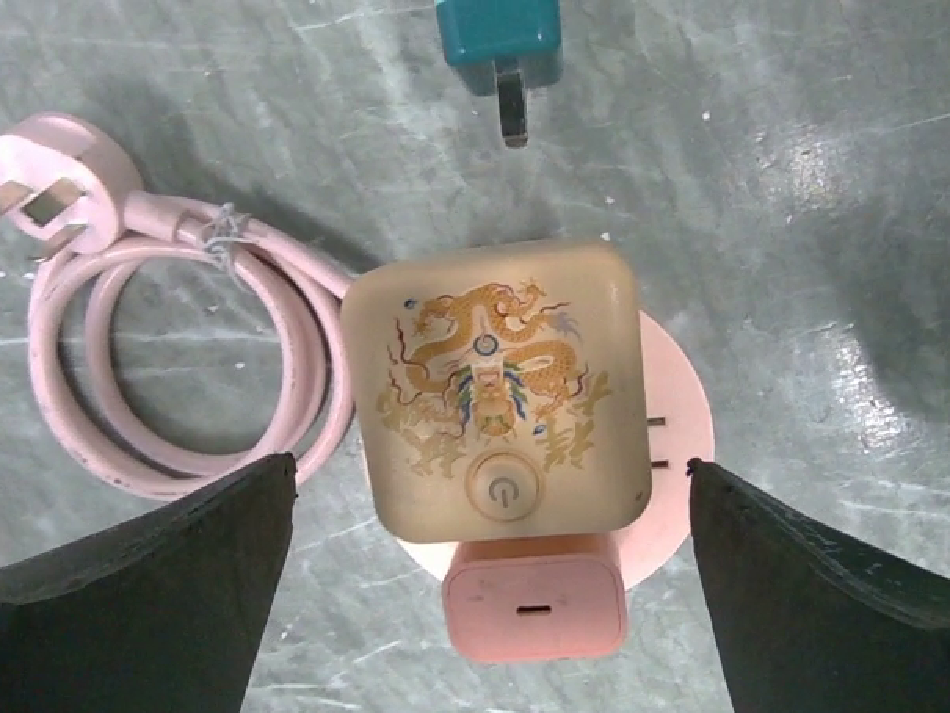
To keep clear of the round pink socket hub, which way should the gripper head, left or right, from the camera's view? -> left
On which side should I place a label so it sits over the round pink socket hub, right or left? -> right
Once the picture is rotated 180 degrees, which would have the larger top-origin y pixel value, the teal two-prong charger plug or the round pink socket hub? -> the teal two-prong charger plug
